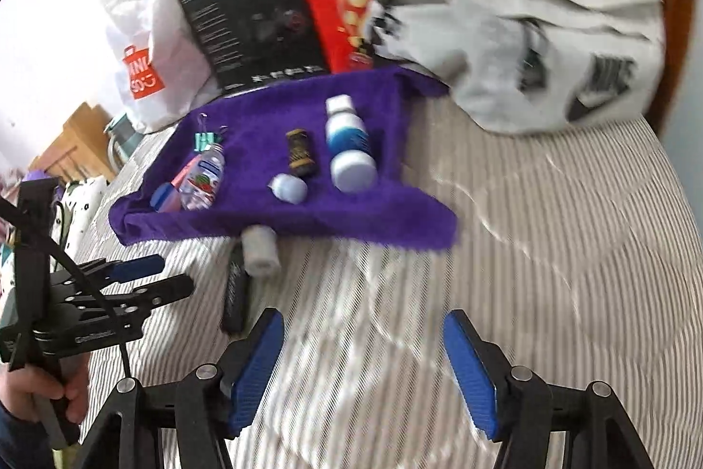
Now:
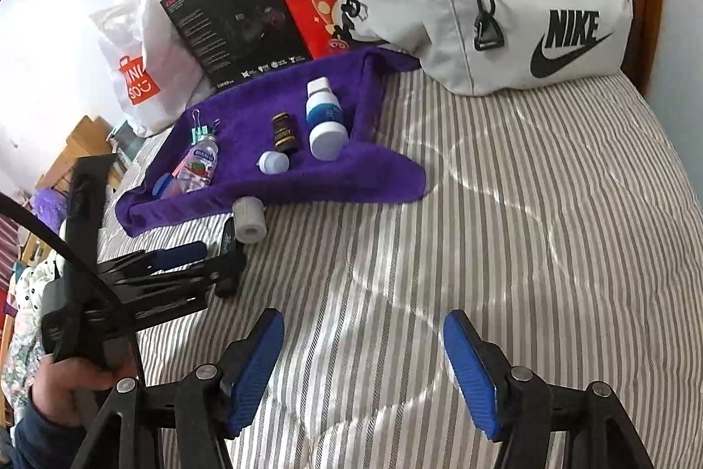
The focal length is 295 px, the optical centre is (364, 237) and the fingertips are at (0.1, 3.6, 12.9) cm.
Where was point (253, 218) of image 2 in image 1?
[266, 252]
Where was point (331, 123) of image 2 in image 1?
[358, 152]
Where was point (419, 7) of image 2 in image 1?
[464, 35]
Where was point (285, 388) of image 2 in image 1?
[301, 438]
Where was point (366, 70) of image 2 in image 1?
[394, 94]
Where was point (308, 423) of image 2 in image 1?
out of view
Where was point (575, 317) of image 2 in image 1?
[592, 372]
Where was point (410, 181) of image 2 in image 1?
[441, 228]
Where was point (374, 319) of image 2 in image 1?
[399, 375]
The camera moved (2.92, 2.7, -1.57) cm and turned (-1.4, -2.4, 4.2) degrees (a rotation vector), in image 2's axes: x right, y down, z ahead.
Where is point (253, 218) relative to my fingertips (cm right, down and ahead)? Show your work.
Match in image 1: (266, 252)
Lens distortion: small
Without the rotation = (266, 252) rotated by (1.4, 2.4, -4.2) degrees = (281, 251)
Parallax in y = 251 - 218 = 33 px
Pixels from centre = 251 - 237 = 14 px
Depth = (focal length * move down - pixels from centre * move ahead) / parallax = (295 * 2.7 - 14 * (-1.57)) / 33 = (796.5 - (-21.98)) / 33 = 818.48 / 33 = 24.8 cm
Right of the camera: about -9.8 cm
Down from the camera: about -1.7 cm
From the fingertips = (right, down, depth) - fingertips = (-9.8, -1.7, 24.8) - (0.1, 3.6, 12.9) = (-9.9, -5.3, 11.9) cm
Between the fingers? no
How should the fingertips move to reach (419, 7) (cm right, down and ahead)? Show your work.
Match in image 1: (464, 35)
Lens distortion: too large to triangulate
Depth: about 20.7 cm
Right of the camera: about 5.1 cm
Down from the camera: about -21.2 cm
From the fingertips = (right, down, depth) - fingertips = (5.1, -21.2, 20.7) - (0.1, 3.6, 12.9) = (5.0, -24.8, 7.8) cm
Between the fingers? no
